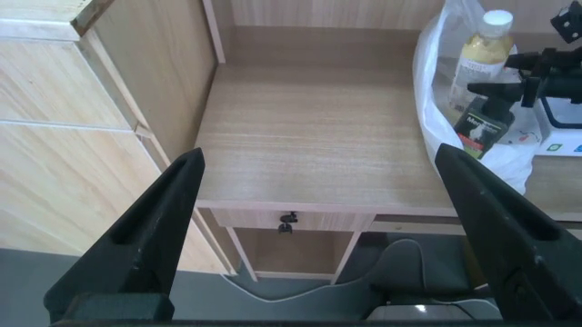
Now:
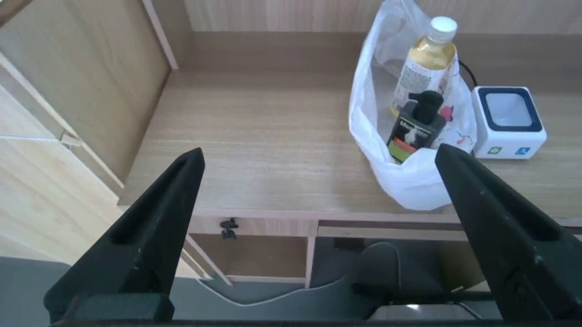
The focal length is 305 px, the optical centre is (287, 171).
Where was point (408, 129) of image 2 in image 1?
[476, 125]
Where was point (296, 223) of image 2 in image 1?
[352, 218]
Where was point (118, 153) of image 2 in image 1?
[176, 146]
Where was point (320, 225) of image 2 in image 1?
[375, 220]
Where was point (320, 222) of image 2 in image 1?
[377, 217]
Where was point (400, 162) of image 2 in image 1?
hidden
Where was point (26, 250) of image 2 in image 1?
[56, 244]
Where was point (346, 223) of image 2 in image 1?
[401, 219]
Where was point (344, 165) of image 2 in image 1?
[403, 161]
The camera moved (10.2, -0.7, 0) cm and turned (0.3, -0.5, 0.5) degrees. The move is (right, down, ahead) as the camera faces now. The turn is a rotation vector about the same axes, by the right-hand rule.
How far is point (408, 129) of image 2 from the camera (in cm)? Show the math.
Same point in image 1: (476, 125)
Lens distortion: small
Corrected for the turn = (476, 125) rotated by (-0.3, 0.5, -0.5) degrees = (479, 125)
Parallax in x = 479 − 408 = 71 px
Pixels from centre = 479 − 287 = 192 px
Depth = (focal length × move right − pixels from centre × move ahead) / parallax = (305 × 10.2 − 192 × 0) / 71 = (3111 − 0) / 71 = 3111 / 71 = 43.8 cm
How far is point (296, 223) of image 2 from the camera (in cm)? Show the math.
Same point in image 1: (352, 218)
Lens distortion: small
Corrected for the turn = (352, 218) rotated by (-0.3, 0.5, -0.5) degrees = (355, 219)
Parallax in x = 355 − 296 = 59 px
Pixels from centre = 355 − 287 = 68 px
Depth = (focal length × move right − pixels from centre × move ahead) / parallax = (305 × 10.2 − 68 × 0) / 59 = (3111 − 0) / 59 = 3111 / 59 = 52.7 cm
